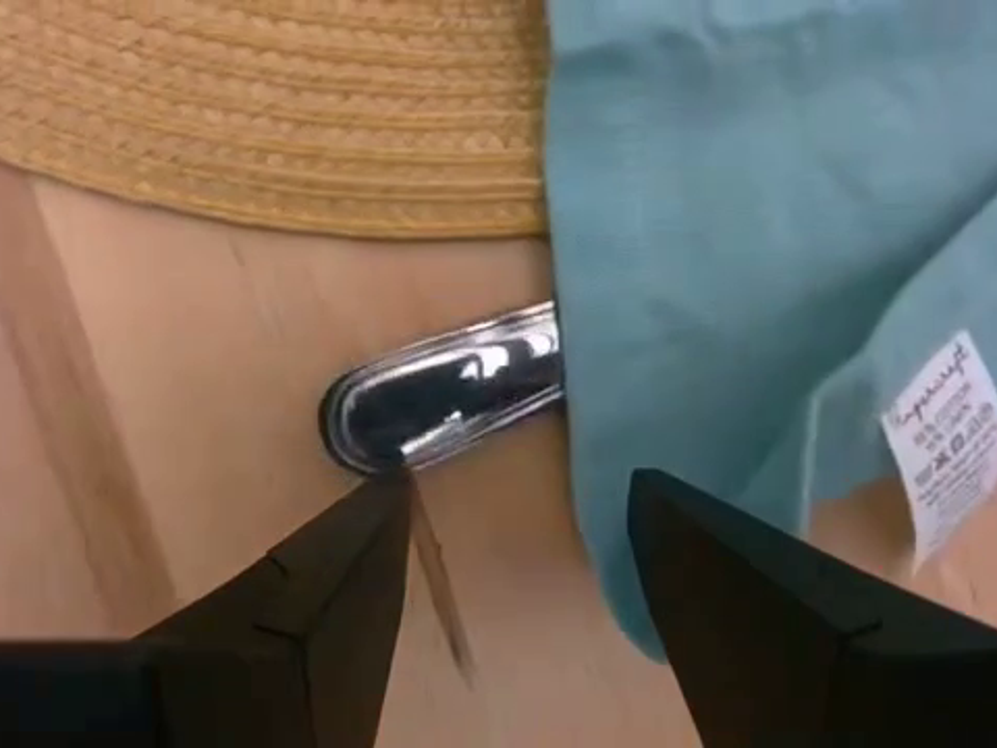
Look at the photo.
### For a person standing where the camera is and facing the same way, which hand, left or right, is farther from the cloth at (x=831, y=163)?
left

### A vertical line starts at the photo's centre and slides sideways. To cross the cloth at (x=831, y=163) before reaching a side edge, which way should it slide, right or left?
right

